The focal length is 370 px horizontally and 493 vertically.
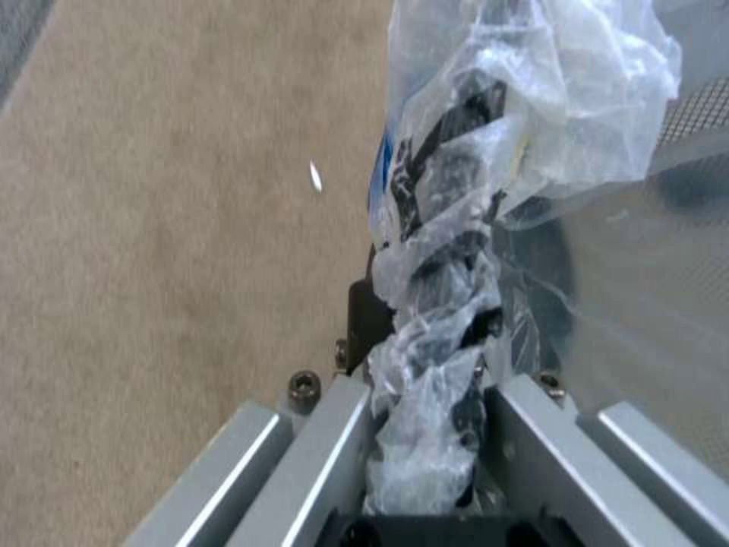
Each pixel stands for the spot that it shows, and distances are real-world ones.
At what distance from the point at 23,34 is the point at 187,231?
0.954ft

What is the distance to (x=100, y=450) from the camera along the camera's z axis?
39.4 cm

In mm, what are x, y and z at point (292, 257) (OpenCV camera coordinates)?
(-89, -17, 458)

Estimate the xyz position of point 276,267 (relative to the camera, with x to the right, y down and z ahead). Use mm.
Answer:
(-109, -8, 455)

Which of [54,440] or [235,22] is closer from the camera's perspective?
[54,440]

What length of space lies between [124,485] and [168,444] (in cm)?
5.2

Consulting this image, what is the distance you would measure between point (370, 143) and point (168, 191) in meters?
0.26

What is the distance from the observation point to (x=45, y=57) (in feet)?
1.51

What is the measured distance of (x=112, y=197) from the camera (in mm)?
441

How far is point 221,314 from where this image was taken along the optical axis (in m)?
0.44

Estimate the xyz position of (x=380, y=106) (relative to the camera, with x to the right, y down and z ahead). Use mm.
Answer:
(22, -172, 498)

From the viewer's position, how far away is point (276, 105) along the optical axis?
47.4cm

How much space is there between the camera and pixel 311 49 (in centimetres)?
48.7

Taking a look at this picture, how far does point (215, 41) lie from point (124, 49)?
0.12 metres

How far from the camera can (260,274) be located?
451 mm

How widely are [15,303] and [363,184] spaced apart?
416 mm

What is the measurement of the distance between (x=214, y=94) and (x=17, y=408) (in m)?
0.35

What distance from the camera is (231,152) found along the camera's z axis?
465mm

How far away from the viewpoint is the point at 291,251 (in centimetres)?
45.8
